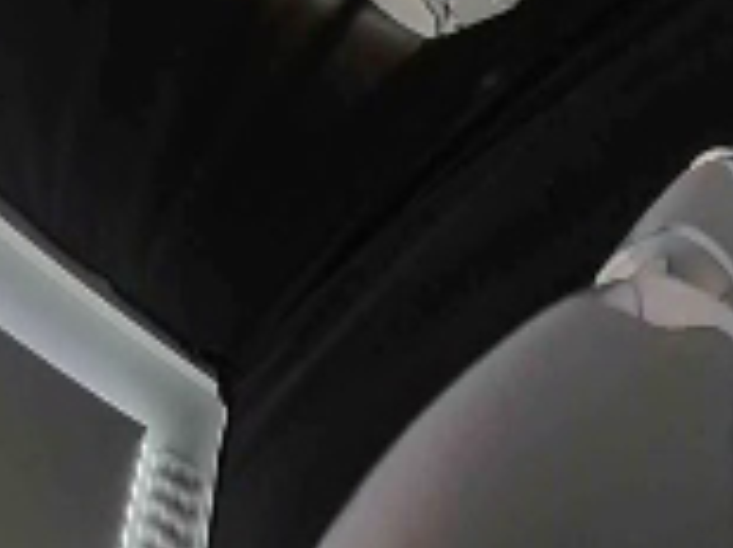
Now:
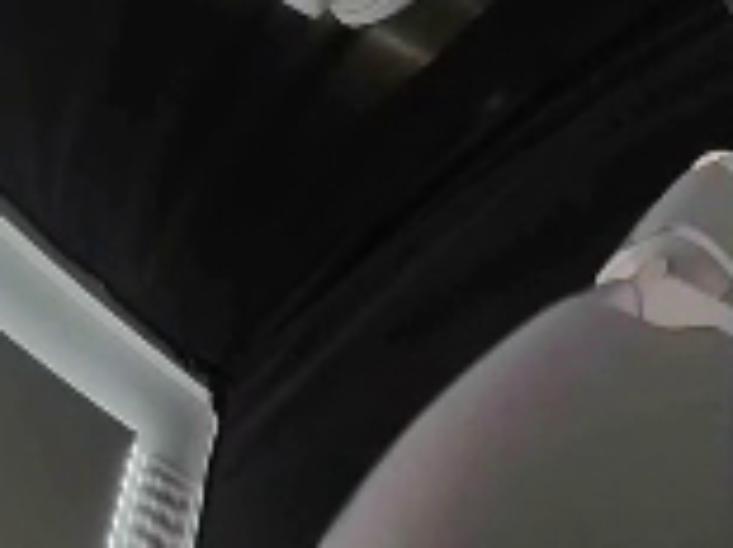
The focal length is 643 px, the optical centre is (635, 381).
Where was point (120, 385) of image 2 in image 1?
[127, 380]
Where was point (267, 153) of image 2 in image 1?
[266, 142]
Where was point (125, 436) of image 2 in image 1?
[134, 431]
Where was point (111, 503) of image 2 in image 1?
[123, 496]
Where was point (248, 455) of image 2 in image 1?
[257, 445]
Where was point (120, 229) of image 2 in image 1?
[122, 228]
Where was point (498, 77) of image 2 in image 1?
[494, 53]
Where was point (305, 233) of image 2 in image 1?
[306, 220]
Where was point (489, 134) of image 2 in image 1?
[487, 110]
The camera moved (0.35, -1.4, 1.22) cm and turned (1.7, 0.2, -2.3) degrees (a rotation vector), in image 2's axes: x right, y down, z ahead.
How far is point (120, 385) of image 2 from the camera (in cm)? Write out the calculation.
Same point in image 1: (127, 380)
Lens distortion: too large to triangulate
Depth ≈ 117.5 cm
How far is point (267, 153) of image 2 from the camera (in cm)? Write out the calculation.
Same point in image 1: (266, 142)
Lens distortion: too large to triangulate
Depth ≈ 95.0 cm
